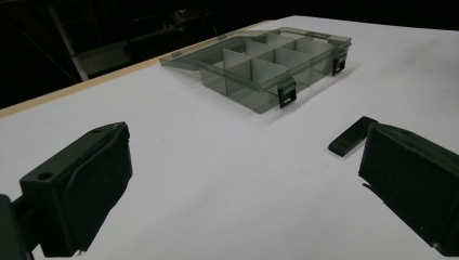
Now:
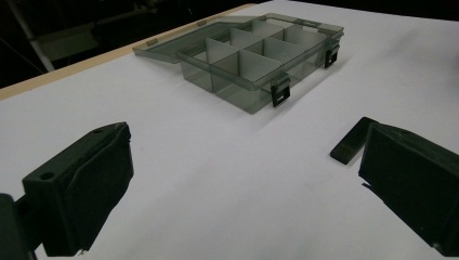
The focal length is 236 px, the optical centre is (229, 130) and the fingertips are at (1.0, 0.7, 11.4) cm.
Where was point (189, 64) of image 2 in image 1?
[208, 71]
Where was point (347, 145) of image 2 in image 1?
[344, 140]
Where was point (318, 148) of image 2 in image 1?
[318, 143]
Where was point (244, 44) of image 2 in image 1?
[256, 54]
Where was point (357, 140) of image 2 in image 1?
[355, 135]
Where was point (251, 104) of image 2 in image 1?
[261, 105]
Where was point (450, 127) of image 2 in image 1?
[450, 127]
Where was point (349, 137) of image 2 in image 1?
[347, 133]
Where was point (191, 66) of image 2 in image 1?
[209, 73]
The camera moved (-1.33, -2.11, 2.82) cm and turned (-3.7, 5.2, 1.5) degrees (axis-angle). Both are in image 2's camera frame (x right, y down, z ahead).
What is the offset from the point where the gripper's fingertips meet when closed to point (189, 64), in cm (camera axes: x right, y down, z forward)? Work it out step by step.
In image 1: (208, 71)
Lens distortion: small
Corrected for the turn = (208, 71) rotated by (3.7, -5.2, -1.5) degrees = (184, 55)
Disparity in y = 55 − 64 = -9 px, too small to triangulate
Depth ≈ 29.3 cm
Right of the camera = (x − centre x) × depth / focal length = (189 − 229) × 29.3 / 236 = -5.0 cm
Down from the camera = (y − centre y) × depth / focal length = (64 − 130) × 29.3 / 236 = -8.2 cm
From the fingertips = (right, down, depth) − fingertips = (-5.0, -8.2, 29.3) − (1.0, 0.7, 11.4) = (-6.0, -8.9, 17.9) cm
Between the fingers? no
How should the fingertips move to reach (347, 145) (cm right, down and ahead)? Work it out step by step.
In image 1: (344, 140)
Lens distortion: small
Corrected for the turn = (344, 140) rotated by (3.7, -5.2, -1.5) degrees = (319, 122)
Disparity in x = 319 − 347 = -28 px
Pixels from centre = 319 − 229 = 90 px
Depth = (focal length × move right − pixels from centre × move ahead) / disparity = (236 × (-1.33) − 90 × 2.82) / (-28) = (-313.88 − 253.8) / (-28) = -567.68 / (-28) = 20.3 cm
Right of the camera = (x − centre x) × depth / focal length = (347 − 229) × 20.3 / 236 = 10.2 cm
Down from the camera = (y − centre y) × depth / focal length = (145 − 130) × 20.3 / 236 = 1.3 cm
From the fingertips = (right, down, depth) − fingertips = (10.2, 1.3, 20.3) − (1.0, 0.7, 11.4) = (9.2, 0.6, 8.9) cm
Between the fingers? no
